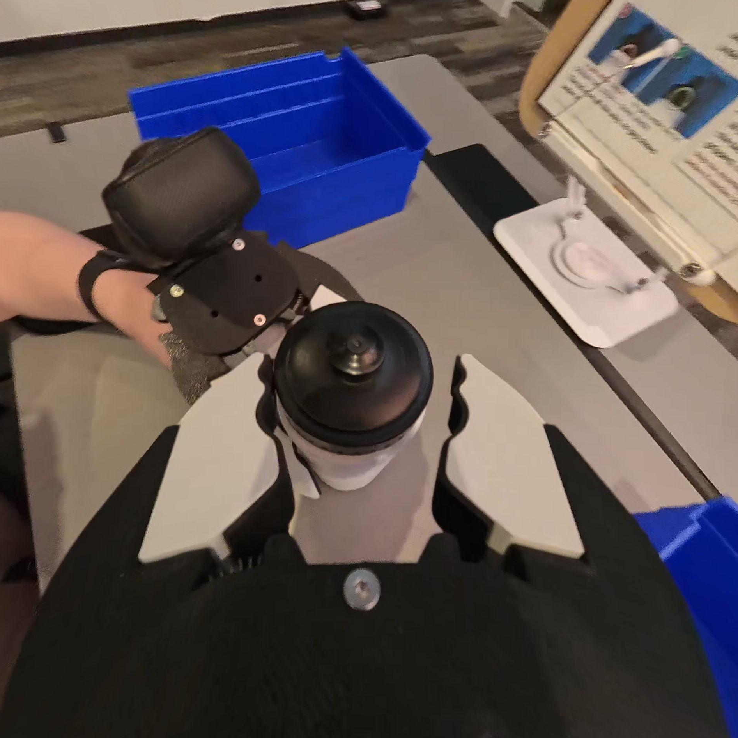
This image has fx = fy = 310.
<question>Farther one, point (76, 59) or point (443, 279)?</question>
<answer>Point (76, 59)</answer>
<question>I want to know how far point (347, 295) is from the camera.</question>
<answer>7.7 inches</answer>
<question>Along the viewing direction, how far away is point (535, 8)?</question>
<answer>97.3 inches</answer>
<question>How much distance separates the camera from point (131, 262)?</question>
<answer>9.2 inches</answer>
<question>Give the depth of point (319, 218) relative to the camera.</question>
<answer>15.0 inches</answer>
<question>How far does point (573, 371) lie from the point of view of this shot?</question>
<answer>14.7 inches</answer>
